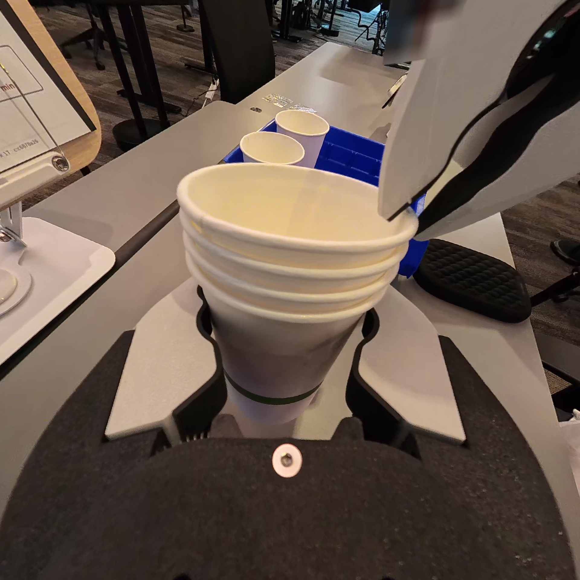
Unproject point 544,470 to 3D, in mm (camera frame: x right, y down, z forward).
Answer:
(271, 192, 260)

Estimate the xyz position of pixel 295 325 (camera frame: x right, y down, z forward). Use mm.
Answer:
(2, 12, 82)

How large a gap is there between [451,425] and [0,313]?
0.40 m

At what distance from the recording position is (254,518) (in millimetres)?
42

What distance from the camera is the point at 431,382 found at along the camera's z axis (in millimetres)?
71

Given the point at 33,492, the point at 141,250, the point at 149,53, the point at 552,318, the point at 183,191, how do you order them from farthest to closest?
1. the point at 552,318
2. the point at 149,53
3. the point at 141,250
4. the point at 183,191
5. the point at 33,492

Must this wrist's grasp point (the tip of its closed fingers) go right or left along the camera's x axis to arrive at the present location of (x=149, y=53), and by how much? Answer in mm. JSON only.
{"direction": "left", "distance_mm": 381}

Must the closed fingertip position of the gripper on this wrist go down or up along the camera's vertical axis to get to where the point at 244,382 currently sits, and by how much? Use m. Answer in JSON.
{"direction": "down", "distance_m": 0.053}

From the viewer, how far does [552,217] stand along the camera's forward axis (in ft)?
6.55

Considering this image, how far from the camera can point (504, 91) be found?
0.219 ft

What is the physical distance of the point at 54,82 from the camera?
0.21m

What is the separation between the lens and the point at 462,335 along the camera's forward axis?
13.51 inches

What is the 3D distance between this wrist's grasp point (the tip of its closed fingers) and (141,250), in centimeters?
29.2

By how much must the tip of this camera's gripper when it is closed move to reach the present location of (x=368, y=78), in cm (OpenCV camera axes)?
(35.4, -93.9, 94.7)

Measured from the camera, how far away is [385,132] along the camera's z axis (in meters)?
0.78

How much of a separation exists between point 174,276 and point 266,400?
257 millimetres

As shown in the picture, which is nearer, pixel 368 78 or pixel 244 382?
pixel 244 382

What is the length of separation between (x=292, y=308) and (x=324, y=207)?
0.08 metres

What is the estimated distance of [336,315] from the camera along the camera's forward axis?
0.08m

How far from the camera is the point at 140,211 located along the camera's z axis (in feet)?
1.26

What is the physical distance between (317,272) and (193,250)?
42 mm

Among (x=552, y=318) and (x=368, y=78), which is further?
(x=552, y=318)

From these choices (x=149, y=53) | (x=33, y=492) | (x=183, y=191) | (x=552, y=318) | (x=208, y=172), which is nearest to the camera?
(x=33, y=492)

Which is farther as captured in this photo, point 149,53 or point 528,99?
point 149,53

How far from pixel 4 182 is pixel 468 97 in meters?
0.29

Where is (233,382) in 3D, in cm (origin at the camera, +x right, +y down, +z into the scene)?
(-3.0, 4.8, 12.7)

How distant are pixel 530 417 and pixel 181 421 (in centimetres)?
40.5
